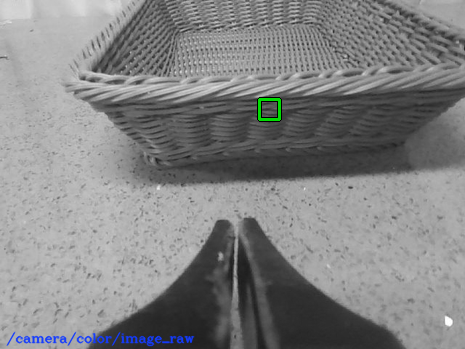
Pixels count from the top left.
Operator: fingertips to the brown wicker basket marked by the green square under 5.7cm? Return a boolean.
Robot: False
